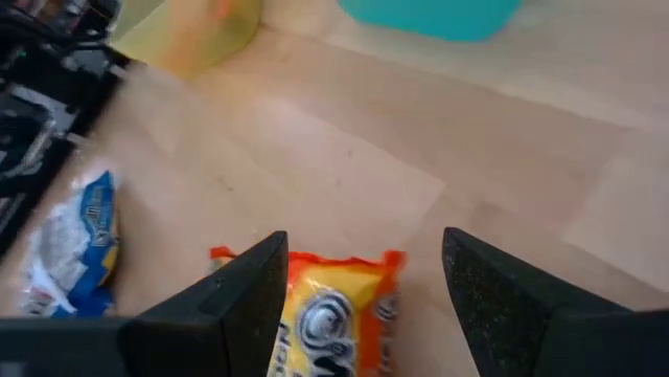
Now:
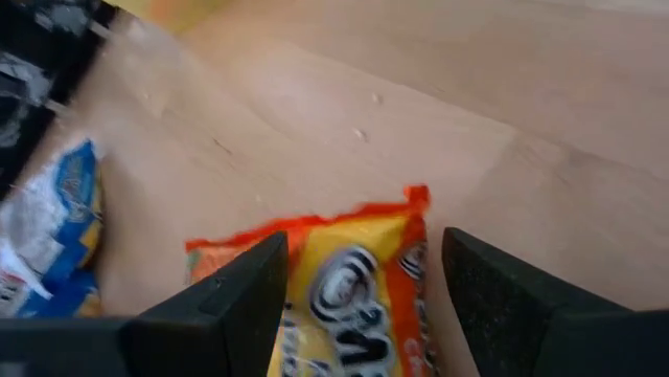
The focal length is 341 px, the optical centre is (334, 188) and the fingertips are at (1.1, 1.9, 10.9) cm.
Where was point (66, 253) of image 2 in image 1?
[88, 273]
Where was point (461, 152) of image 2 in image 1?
[405, 200]
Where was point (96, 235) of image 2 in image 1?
[114, 257]
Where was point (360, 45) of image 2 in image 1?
[336, 105]
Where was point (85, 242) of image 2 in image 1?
[105, 263]
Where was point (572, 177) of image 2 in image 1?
[479, 222]
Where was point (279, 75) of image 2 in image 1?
[273, 125]
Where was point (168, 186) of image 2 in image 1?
[180, 216]
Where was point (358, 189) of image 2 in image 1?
[331, 227]
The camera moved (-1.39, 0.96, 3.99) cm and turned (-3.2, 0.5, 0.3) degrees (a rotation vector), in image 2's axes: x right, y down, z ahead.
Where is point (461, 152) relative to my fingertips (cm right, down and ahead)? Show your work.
Match in image 1: (405, 200)
Lens distortion: small
With the camera's turn undone = (405, 200) rotated by (3.2, -0.5, -0.3) degrees = (402, 181)
Disparity in x = 402 - 461 = -59 px
Pixels from centre = 402 - 334 = 68 px
Depth = (focal length * move right - pixels from centre * move ahead) / disparity = (341 * (-1.39) - 68 * 3.99) / (-59) = (-473.99 - 271.32) / (-59) = -745.31 / (-59) = 12.6 cm
Right of the camera = (x - centre x) * depth / focal length = (461 - 334) * 12.6 / 341 = 4.7 cm
Down from the camera = (y - centre y) * depth / focal length = (152 - 188) * 12.6 / 341 = -1.3 cm
Offset = (right, down, depth) - fingertips = (4.7, -1.3, 12.6) - (1.1, 1.9, 10.9) = (3.6, -3.2, 1.7) cm
Between the fingers? no
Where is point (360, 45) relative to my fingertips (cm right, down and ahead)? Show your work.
Match in image 1: (336, 105)
Lens distortion: small
With the camera's turn undone = (336, 105) rotated by (3.2, -0.5, -0.3) degrees = (333, 85)
Disparity in y = 85 - 45 = 40 px
Pixels from centre = 85 - 188 = -103 px
Depth = (focal length * move down - pixels from centre * move ahead) / disparity = (341 * 0.96 - (-103) * 3.99) / 40 = (327.36 - (-410.97)) / 40 = 738.33 / 40 = 18.5 cm
Right of the camera = (x - centre x) * depth / focal length = (360 - 334) * 18.5 / 341 = 1.4 cm
Down from the camera = (y - centre y) * depth / focal length = (45 - 188) * 18.5 / 341 = -7.8 cm
Offset = (right, down, depth) - fingertips = (1.4, -7.8, 18.5) - (1.1, 1.9, 10.9) = (0.3, -9.7, 7.6) cm
Between the fingers? no
